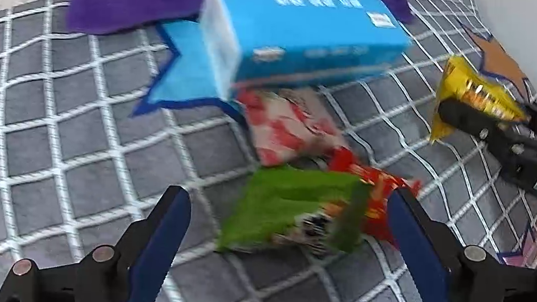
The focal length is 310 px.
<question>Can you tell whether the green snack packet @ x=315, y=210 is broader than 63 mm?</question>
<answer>No</answer>
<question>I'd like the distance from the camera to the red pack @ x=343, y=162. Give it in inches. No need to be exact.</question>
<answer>About 8 in</answer>
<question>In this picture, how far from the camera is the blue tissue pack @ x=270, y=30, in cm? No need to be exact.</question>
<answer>About 19 cm</answer>
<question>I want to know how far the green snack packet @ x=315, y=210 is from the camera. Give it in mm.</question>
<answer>About 139 mm</answer>
